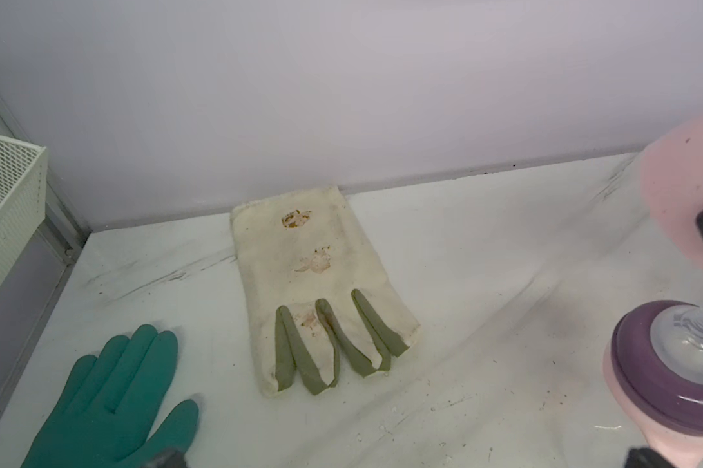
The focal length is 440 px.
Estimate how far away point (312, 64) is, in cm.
46.9
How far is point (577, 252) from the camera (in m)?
0.461
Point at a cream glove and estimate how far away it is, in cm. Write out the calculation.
Position in the image: (319, 275)
Edge pixels: (246, 307), (387, 274)
Span in the image = sqrt((387 - 246)^2 + (307 - 274)^2) = 145 px
True span: about 13.9 cm
Distance = focal length * true span / span in the image = 440 * 13.9 / 145 = 42.2 cm
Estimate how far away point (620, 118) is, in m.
0.580
